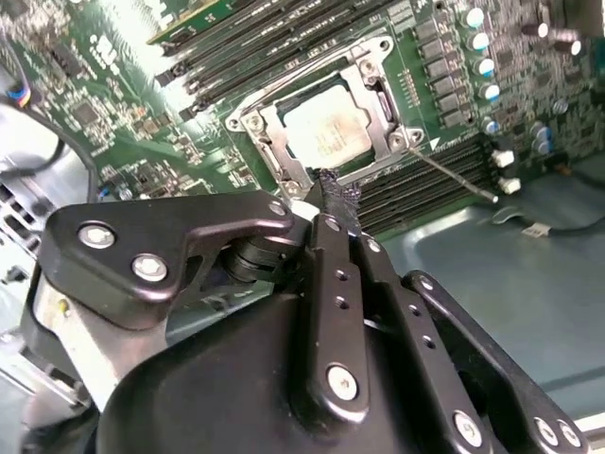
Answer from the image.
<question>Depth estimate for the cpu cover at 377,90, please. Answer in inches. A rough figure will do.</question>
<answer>About 8 inches.</answer>
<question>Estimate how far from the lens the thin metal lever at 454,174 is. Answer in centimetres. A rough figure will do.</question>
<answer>About 24 centimetres.</answer>
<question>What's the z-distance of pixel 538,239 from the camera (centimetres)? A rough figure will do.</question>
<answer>About 21 centimetres.</answer>
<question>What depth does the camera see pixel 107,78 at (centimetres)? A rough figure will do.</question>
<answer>About 21 centimetres.</answer>
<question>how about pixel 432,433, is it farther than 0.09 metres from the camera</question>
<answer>Nope.</answer>
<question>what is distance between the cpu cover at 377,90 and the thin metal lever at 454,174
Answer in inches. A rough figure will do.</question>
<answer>About 3 inches.</answer>
